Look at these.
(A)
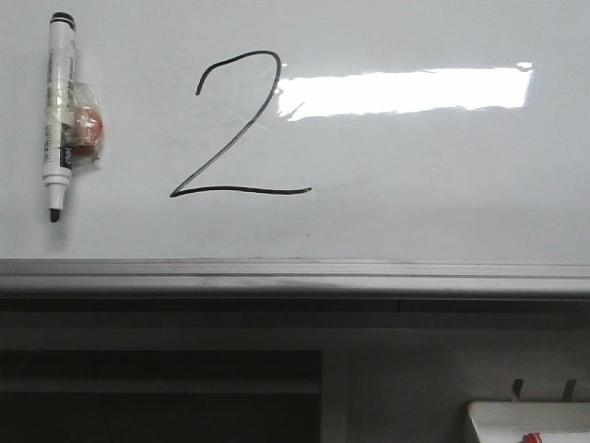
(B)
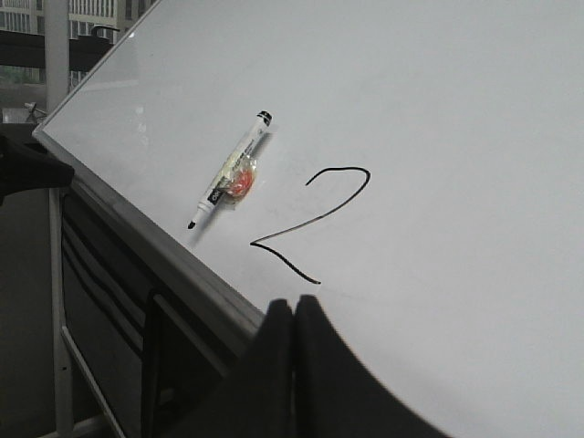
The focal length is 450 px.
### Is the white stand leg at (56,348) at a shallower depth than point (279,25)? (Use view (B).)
nope

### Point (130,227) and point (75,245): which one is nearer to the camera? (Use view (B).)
point (130,227)

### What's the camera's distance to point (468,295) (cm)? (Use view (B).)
~27.8 cm

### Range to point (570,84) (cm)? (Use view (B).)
~32.4 cm

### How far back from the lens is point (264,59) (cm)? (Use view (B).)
~54.8 cm

